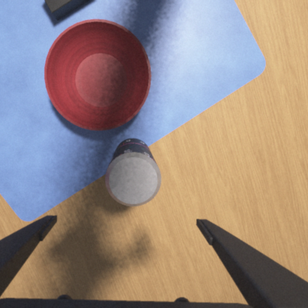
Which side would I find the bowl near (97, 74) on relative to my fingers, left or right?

Left

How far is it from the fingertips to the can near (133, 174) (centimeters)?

7 centimeters

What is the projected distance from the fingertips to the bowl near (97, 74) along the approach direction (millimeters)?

190 millimeters

